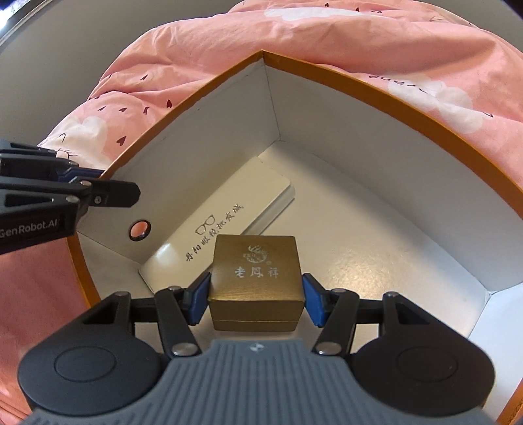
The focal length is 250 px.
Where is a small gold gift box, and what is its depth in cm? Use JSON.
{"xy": [257, 278], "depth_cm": 13.5}
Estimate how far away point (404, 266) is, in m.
0.19
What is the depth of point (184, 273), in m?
0.20
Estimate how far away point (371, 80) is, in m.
0.24
